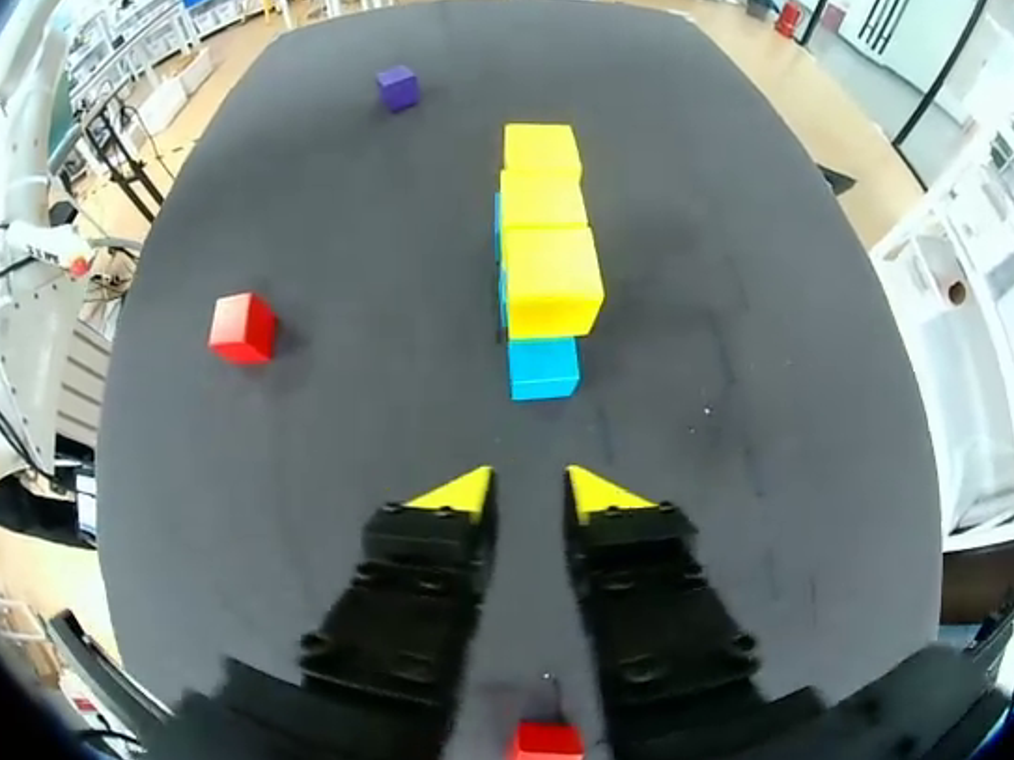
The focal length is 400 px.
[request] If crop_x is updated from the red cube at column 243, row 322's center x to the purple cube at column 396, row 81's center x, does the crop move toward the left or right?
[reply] right
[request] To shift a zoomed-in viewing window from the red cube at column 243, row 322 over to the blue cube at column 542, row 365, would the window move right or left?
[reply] right
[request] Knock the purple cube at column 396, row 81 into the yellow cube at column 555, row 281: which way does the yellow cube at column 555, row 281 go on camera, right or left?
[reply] right
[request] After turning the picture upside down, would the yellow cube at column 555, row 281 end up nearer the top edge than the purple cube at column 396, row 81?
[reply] yes
